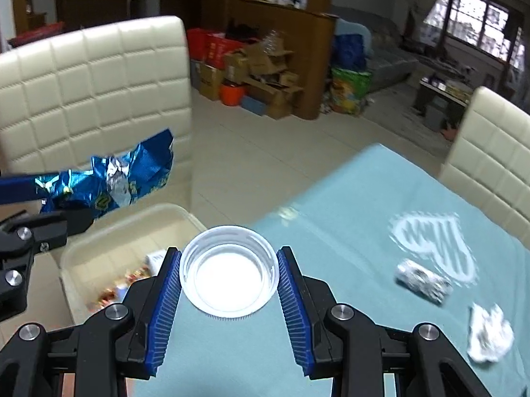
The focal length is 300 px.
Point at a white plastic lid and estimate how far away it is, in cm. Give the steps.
Location: (229, 268)
Opposite edges: (229, 225), (229, 318)
Span in pixels = 318 - 225 = 93 px
True span: about 3.8 cm
Depth = focal length * true span / span in pixels = 300 * 3.8 / 93 = 12.3 cm
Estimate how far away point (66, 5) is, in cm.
284.6
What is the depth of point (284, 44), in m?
2.102
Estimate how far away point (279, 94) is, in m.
2.140
